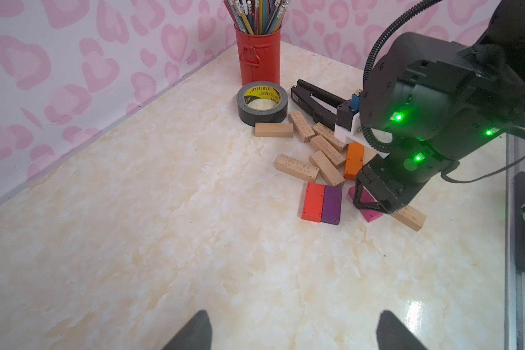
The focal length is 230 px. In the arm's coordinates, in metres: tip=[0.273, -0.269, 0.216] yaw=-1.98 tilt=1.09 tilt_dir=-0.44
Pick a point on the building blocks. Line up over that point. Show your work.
Building blocks: pixel (295, 167)
Spot straight below the gripper: (284, 349)
Error right in the image ~ 0.014 m
Error up in the image ~ 0.250 m
Image right, in the arm's axes = (cos(yaw), sin(yaw)) = (cos(-1.98), sin(-1.98)) = (-0.398, -0.917)
Image up, in the arm's axes = (-sin(yaw), cos(yaw)) = (0.917, -0.398)
Move = error right * image right + error up * image up = 0.014 * (-0.398, -0.917) + 0.250 * (0.917, -0.398) = (0.224, -0.112) m
Goal = tip + move = (0.273, -0.269) + (0.224, -0.112) = (0.497, -0.381) m
Distance to move = sqrt(0.224**2 + (-0.112)**2) = 0.250 m
Lined up already (within 0.02 m)? 0.250 >= 0.02, so no
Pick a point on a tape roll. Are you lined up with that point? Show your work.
Tape roll: pixel (261, 114)
Spot straight below the gripper: (284, 349)
Error right in the image ~ -0.053 m
Error up in the image ~ 0.354 m
Image right, in the arm's axes = (cos(yaw), sin(yaw)) = (cos(-1.98), sin(-1.98)) = (-0.398, -0.917)
Image up, in the arm's axes = (-sin(yaw), cos(yaw)) = (0.917, -0.398)
Move = error right * image right + error up * image up = -0.053 * (-0.398, -0.917) + 0.354 * (0.917, -0.398) = (0.346, -0.092) m
Goal = tip + move = (0.273, -0.269) + (0.346, -0.092) = (0.619, -0.361) m
Distance to move = sqrt(0.346**2 + (-0.092)**2) = 0.358 m
Lined up (within 0.02 m)? 0.358 >= 0.02, so no
